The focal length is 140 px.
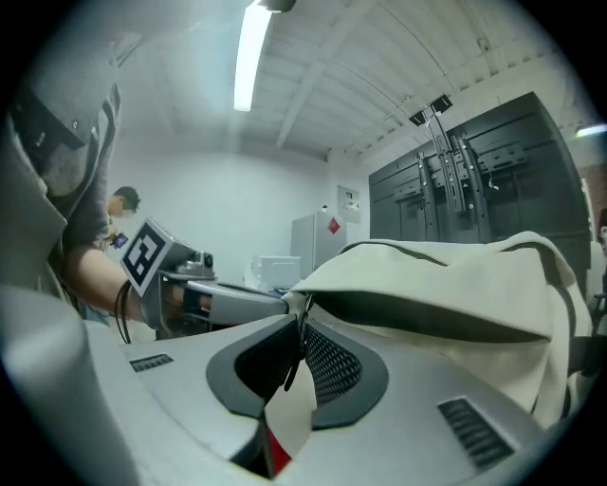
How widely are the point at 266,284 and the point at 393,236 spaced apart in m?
0.92

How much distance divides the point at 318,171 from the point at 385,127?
132.5 cm

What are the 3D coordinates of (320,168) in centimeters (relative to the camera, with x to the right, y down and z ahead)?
(30.0, -131.5, 236.9)

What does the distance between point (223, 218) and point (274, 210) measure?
73.2 centimetres

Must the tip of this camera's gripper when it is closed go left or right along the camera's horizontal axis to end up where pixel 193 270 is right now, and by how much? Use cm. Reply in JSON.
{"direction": "left", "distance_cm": 12.0}

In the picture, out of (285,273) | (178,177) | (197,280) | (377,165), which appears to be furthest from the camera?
(377,165)

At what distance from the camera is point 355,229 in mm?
2463

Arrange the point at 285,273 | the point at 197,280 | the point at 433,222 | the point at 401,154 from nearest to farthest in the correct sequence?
the point at 197,280
the point at 433,222
the point at 285,273
the point at 401,154

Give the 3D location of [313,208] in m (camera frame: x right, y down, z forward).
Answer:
(0.165, -0.551, 2.268)

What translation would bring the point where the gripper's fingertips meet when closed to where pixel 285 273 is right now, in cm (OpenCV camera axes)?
(-12.4, 18.5, 95.6)

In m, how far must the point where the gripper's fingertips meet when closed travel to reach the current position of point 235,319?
0.06

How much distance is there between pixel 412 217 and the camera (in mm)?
700

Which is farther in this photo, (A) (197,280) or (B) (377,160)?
(B) (377,160)

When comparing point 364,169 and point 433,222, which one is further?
point 364,169

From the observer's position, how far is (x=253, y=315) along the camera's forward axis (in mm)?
123

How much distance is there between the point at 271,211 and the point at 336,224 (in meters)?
0.95

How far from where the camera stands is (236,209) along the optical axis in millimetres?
1864

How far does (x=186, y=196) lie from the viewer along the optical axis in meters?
1.61

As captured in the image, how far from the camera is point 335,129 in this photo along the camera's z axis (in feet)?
6.23

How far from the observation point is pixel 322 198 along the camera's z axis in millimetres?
2335

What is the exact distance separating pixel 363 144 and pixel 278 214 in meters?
1.97

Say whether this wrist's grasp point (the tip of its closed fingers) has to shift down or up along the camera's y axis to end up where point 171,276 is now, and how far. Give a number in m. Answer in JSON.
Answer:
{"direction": "up", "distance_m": 0.021}

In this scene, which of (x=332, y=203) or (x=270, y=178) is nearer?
(x=270, y=178)

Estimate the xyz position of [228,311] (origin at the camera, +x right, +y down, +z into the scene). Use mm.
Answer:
(-69, 64, 116)

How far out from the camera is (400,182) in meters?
0.70

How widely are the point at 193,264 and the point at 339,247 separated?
1697mm

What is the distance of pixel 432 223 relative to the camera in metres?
0.49
